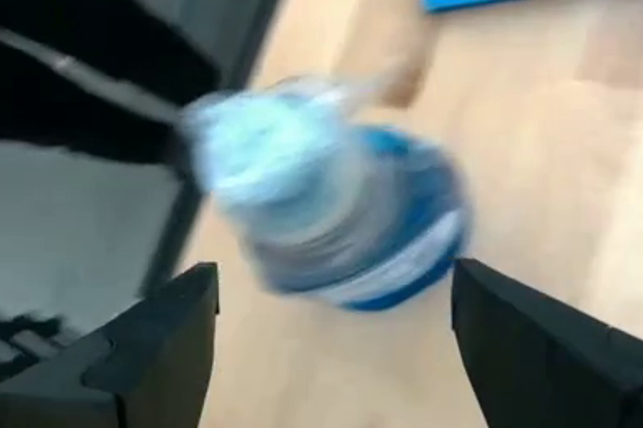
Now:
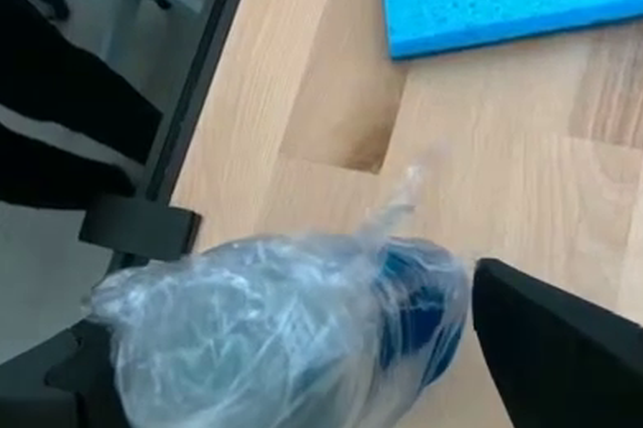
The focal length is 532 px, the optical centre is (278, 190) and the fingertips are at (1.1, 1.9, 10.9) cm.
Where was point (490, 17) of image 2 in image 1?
out of view
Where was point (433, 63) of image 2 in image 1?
[464, 15]
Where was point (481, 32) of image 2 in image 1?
out of view
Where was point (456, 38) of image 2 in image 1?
out of view
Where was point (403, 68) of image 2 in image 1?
[437, 20]
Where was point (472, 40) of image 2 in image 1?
out of view
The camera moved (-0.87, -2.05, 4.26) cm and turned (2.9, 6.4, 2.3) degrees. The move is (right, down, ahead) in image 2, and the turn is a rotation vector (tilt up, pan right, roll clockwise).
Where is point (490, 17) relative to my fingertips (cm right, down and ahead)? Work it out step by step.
Same point in image 1: out of view, so can't triangulate
Depth by eye ≈ 21.4 cm
Right of the camera = (x − centre x) × depth / focal length = (490 − 278) × 21.4 / 532 = 8.5 cm
Down from the camera = (y − centre y) × depth / focal length = (17 − 190) × 21.4 / 532 = -7.0 cm
From the fingertips = (right, down, depth) − fingertips = (8.5, -7.0, 21.4) − (1.1, 1.9, 10.9) = (7.4, -8.9, 10.5) cm
Would the fingertips close on that exact spot? no
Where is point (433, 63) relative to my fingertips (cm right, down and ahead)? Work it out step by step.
Same point in image 1: (464, 15)
Lens distortion: small
Corrected for the turn = (464, 15) rotated by (-2.9, -6.4, -2.3) degrees = (391, 43)
Disparity in x = 391 − 433 = -42 px
Pixels from centre = 391 − 278 = 113 px
Depth = (focal length × move right − pixels from centre × move ahead) / disparity = (532 × (-0.87) − 113 × 4.26) / (-42) = (-462.84 − 481.38) / (-42) = -944.22 / (-42) = 22.5 cm
Right of the camera = (x − centre x) × depth / focal length = (433 − 278) × 22.5 / 532 = 6.6 cm
Down from the camera = (y − centre y) × depth / focal length = (63 − 190) × 22.5 / 532 = -5.4 cm
From the fingertips = (right, down, depth) − fingertips = (6.6, -5.4, 22.5) − (1.1, 1.9, 10.9) = (5.5, -7.3, 11.6) cm
Would the fingertips close on that exact spot? no
